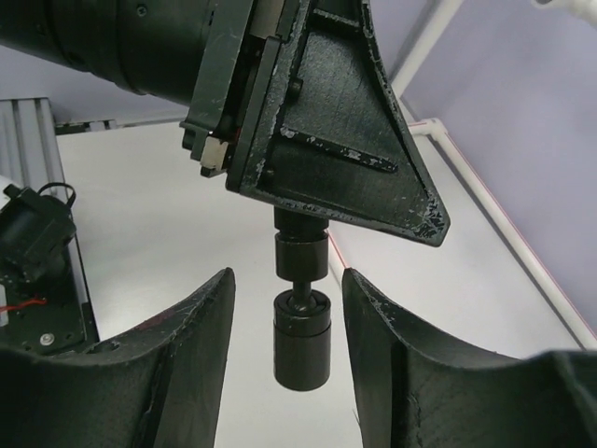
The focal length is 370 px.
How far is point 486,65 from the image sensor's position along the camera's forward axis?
2.293 feet

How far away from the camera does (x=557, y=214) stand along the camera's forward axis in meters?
0.647

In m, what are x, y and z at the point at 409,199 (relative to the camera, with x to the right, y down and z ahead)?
(0.042, -0.010, 0.137)

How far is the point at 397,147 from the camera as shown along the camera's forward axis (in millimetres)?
131

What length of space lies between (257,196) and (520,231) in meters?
0.745

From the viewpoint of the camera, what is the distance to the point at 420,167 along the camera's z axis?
13.3 centimetres

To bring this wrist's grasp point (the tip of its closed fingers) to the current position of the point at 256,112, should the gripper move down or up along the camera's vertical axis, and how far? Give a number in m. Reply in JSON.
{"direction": "up", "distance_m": 0.055}

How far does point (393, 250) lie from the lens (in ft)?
2.061

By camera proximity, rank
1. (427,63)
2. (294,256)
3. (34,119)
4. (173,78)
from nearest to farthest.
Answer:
(173,78)
(294,256)
(34,119)
(427,63)

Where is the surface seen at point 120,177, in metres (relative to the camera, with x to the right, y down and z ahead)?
(-0.272, -0.075, 0.556)

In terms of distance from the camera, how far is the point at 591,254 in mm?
615

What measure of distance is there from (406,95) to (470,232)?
1.272 ft

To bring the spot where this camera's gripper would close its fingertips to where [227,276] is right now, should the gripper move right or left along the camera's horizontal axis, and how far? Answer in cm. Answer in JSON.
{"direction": "left", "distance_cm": 2.2}

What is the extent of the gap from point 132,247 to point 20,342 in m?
0.163

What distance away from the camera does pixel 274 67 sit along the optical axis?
109 millimetres

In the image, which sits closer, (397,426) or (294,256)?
(397,426)

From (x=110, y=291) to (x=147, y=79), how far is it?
0.410m

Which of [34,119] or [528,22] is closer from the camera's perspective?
[34,119]

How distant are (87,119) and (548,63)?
2.625 ft

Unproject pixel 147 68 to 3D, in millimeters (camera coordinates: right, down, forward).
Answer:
(-52, -55, 125)

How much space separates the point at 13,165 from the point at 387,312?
1.998 feet

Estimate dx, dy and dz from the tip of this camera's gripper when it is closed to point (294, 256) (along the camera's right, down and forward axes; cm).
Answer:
(0.2, -0.8, 0.3)

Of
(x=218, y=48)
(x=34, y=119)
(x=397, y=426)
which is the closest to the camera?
(x=397, y=426)

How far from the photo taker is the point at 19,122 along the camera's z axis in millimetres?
554

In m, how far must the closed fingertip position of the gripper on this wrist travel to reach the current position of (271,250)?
0.416

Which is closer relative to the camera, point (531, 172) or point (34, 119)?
point (34, 119)

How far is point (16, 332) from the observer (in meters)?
0.408
